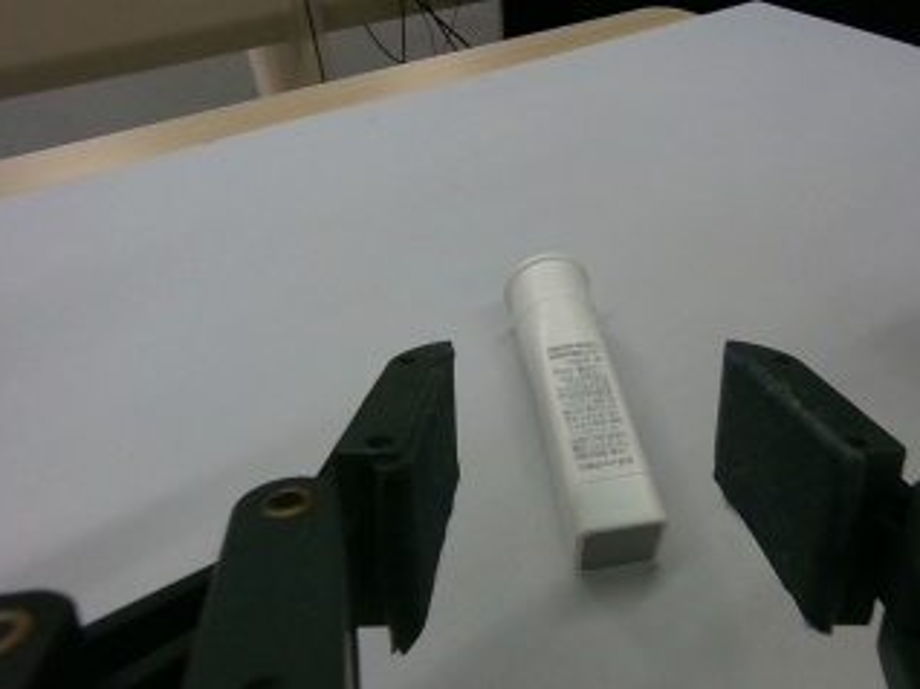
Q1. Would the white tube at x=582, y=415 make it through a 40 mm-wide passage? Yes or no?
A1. yes

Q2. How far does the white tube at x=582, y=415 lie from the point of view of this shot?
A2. 150 mm

